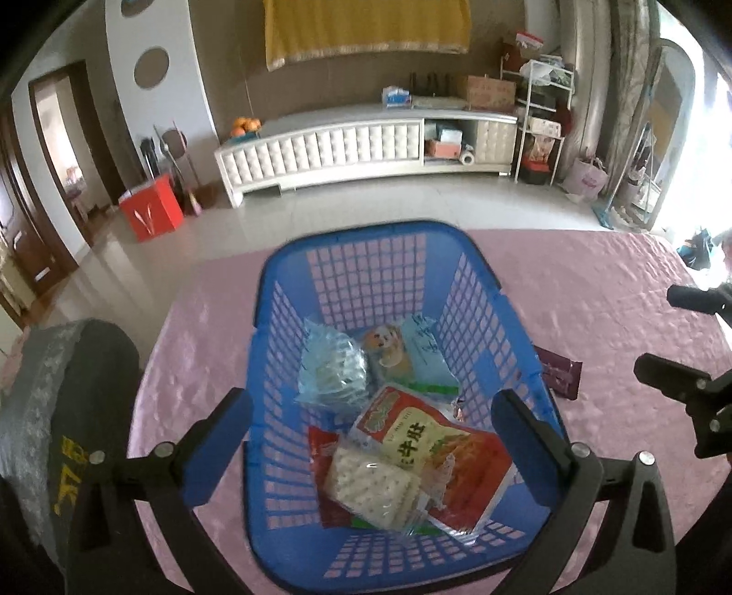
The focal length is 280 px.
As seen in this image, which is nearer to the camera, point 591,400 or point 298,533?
point 298,533

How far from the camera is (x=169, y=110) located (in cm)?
109.4

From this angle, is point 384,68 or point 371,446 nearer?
point 371,446

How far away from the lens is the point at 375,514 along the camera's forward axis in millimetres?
144

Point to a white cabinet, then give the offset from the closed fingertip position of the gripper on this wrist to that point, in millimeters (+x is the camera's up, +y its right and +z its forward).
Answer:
(366,146), offset (877, -18, 1176)

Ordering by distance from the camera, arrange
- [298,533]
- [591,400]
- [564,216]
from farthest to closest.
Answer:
[564,216] → [591,400] → [298,533]

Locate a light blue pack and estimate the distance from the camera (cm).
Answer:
(427,354), 26.0 cm

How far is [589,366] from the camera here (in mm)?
262

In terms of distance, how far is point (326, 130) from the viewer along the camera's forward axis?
3.975 ft

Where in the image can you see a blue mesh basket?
[366, 232]

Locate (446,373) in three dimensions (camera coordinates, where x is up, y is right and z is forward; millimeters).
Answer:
(-62, 71, 248)

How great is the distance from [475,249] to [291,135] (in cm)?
137.4

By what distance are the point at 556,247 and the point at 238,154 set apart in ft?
4.906

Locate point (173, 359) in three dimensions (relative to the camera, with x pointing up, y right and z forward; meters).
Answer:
(-0.073, -0.270, 0.311)

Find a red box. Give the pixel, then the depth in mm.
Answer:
(152, 211), 1257 mm

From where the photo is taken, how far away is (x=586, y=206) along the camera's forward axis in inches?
51.36

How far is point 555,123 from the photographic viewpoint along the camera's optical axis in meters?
1.089

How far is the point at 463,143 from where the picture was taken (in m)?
1.358

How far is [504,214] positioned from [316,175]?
1.013 m

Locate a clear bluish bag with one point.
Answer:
[332,372]

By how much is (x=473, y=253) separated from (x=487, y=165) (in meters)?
1.579

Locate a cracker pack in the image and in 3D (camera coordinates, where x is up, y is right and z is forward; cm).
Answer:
[371, 489], at (-12.0, 0.1, 15.7)

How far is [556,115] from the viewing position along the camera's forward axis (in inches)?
42.19
